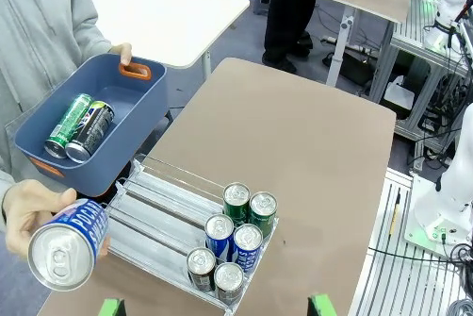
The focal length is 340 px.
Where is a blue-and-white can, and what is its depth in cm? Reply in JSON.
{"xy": [220, 225], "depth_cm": 60.3}
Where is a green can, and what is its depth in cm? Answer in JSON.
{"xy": [64, 129], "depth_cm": 55.3}
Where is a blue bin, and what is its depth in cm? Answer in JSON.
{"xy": [134, 117], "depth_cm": 54.9}
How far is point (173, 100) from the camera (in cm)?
230.8
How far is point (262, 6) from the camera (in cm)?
295.9
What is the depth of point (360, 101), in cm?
97.8
